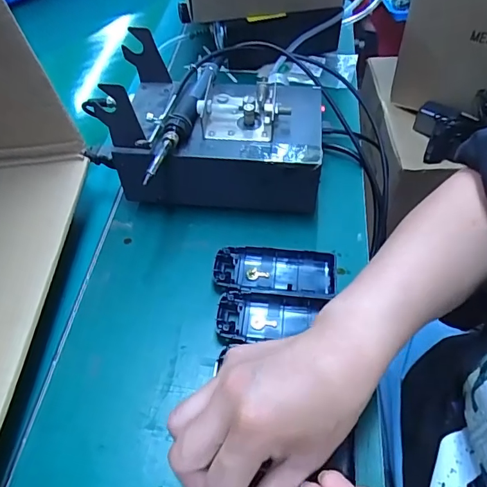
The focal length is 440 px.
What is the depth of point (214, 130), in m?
0.373
